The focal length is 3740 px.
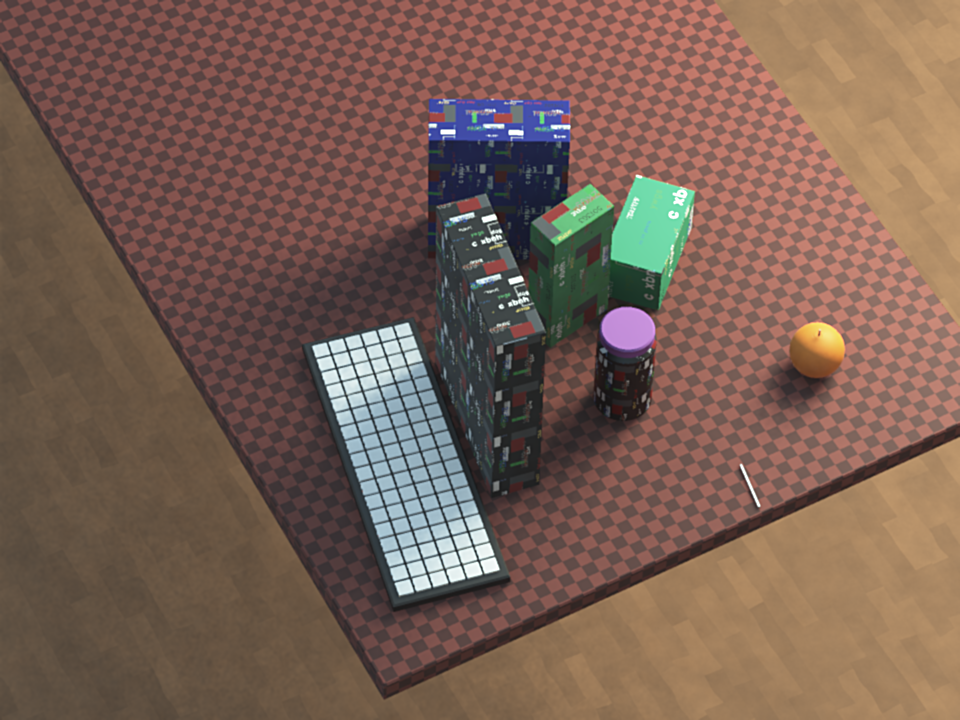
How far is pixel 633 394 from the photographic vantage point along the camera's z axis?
4069mm

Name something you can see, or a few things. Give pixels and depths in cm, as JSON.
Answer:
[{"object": "keyboard", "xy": [405, 464], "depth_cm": 405.8}, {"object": "box", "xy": [499, 161], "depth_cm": 409.6}]

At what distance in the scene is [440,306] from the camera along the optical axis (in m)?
4.047

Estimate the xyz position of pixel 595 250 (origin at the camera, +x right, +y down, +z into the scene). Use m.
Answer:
(0.126, -0.120, 4.088)

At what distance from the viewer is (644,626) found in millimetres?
4863

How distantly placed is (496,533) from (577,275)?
0.989 feet

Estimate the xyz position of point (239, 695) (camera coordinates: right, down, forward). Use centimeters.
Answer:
(-30.8, 43.0, 479.6)

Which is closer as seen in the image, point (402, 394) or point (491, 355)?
point (491, 355)

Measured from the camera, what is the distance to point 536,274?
4095 mm

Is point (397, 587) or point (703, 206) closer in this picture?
point (397, 587)

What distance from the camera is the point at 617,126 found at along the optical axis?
14.293ft

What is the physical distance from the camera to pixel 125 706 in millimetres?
4784

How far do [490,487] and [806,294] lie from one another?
45.0 cm

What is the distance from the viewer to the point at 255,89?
4382mm

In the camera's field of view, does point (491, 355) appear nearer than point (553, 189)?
Yes

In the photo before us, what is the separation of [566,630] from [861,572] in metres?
0.400

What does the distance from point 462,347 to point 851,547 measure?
1.107m

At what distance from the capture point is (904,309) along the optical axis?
4208 mm
